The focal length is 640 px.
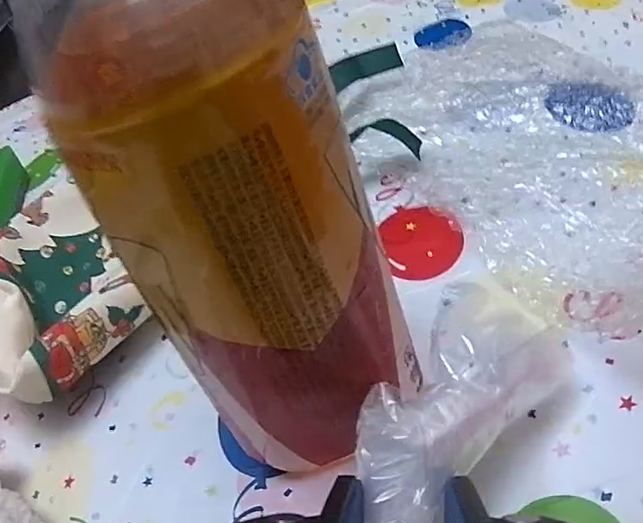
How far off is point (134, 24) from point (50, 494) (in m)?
0.188

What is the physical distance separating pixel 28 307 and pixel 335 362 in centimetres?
17.4

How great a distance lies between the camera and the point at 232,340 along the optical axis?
0.153m

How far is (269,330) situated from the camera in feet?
0.499

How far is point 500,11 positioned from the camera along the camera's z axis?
0.401 m

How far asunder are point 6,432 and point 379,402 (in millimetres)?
185

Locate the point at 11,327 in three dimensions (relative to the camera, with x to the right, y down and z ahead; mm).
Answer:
(-138, 25, 260)

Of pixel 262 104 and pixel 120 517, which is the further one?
pixel 120 517

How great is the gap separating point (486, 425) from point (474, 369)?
15 mm

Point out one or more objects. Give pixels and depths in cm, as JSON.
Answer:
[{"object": "plastic bag", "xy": [410, 487], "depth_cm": 14.5}, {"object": "bottle", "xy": [220, 202], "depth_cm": 12.8}]

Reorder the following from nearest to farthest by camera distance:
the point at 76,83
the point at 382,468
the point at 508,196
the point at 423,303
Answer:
the point at 76,83
the point at 382,468
the point at 423,303
the point at 508,196

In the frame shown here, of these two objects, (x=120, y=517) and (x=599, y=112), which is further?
(x=599, y=112)

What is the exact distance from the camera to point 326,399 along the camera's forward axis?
173 millimetres

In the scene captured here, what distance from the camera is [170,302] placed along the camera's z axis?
0.488 feet

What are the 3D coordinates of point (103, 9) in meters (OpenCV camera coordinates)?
(-0.042, -0.048, 0.110)

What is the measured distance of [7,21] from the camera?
3.722 meters

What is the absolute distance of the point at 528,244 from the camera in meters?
0.243

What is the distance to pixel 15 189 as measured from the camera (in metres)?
0.389
